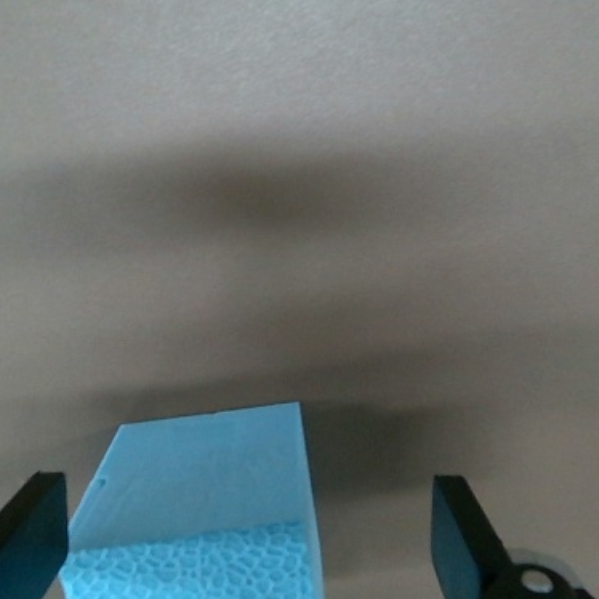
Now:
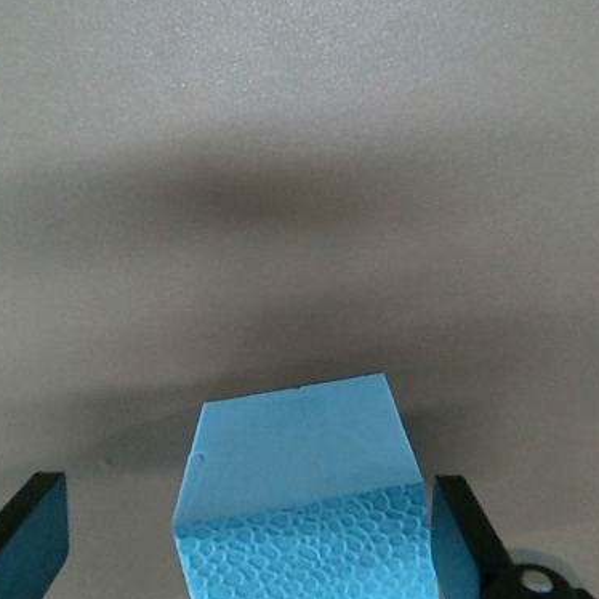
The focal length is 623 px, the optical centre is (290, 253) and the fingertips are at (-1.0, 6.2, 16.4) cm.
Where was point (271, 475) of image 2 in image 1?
[163, 503]
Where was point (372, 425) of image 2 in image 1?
[271, 458]
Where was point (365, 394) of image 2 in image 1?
[274, 425]
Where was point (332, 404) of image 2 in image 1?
[240, 433]
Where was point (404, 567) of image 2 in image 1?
out of view
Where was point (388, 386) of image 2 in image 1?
[301, 416]
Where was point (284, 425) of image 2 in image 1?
[191, 450]
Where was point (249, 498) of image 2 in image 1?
[135, 528]
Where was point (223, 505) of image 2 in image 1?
[109, 534]
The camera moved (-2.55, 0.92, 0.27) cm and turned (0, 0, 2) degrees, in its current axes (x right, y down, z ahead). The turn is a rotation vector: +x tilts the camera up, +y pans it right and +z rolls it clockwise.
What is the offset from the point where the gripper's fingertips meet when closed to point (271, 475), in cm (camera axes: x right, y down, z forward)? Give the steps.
Match in image 1: (163, 503)
Lens distortion: small
Corrected for the turn = (163, 503) rotated by (0, 0, -2) degrees = (172, 507)
Parallax in x = 172 - 271 = -99 px
Pixels from centre = 172 - 290 = -118 px
Depth = (focal length * move right - pixels from centre * move ahead) / parallax = (623 * (-2.55) - (-118) * 0.27) / (-99) = (-1588.65 - (-31.86)) / (-99) = -1556.79 / (-99) = 15.7 cm
Right of the camera = (x - centre x) * depth / focal length = (271 - 290) * 15.7 / 623 = -0.5 cm
Down from the camera = (y - centre y) * depth / focal length = (475 - 253) * 15.7 / 623 = 5.6 cm
From the fingertips = (right, down, depth) - fingertips = (-0.5, 5.6, 15.7) - (-1.0, 6.2, 16.4) = (0.5, -0.6, -0.7) cm
Between the fingers? yes
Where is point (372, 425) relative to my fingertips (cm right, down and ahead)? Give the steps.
Match in image 1: (271, 458)
Lens distortion: small
Corrected for the turn = (271, 458) rotated by (0, 0, -2) degrees = (278, 459)
Parallax in x = 278 - 372 = -94 px
Pixels from centre = 278 - 290 = -12 px
Depth = (focal length * move right - pixels from centre * move ahead) / parallax = (623 * (-2.55) - (-12) * 0.27) / (-94) = (-1588.65 - (-3.24)) / (-94) = -1585.41 / (-94) = 16.9 cm
Right of the camera = (x - centre x) * depth / focal length = (372 - 290) * 16.9 / 623 = 2.2 cm
Down from the camera = (y - centre y) * depth / focal length = (425 - 253) * 16.9 / 623 = 4.7 cm
From the fingertips = (right, down, depth) - fingertips = (2.2, 4.7, 16.9) - (-1.0, 6.2, 16.4) = (3.2, -1.5, 0.5) cm
Between the fingers? maybe
